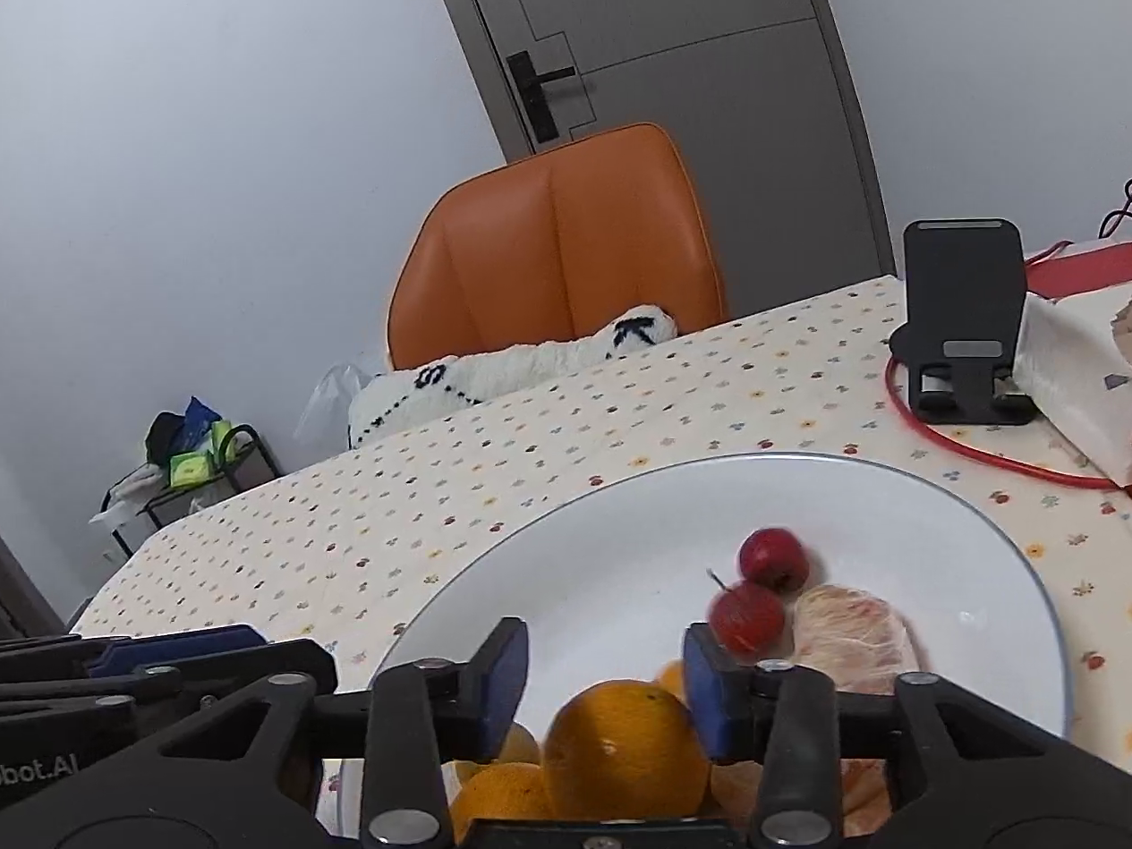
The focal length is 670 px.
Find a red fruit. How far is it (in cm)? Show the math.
Position in the image: (773, 561)
Edge pixels: (742, 545), (808, 571)
Apparent size = √((808 - 742)² + (571 - 545)²) = 71 px
Actual size ≈ 2.3 cm
Distance = focal length × actual size / apparent size = 670 × 2.3 / 71 = 21.7 cm
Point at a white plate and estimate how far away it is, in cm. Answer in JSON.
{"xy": [609, 581], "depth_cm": 24.4}
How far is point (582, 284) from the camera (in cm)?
77.0
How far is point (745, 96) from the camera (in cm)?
140.2
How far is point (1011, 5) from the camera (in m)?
0.653
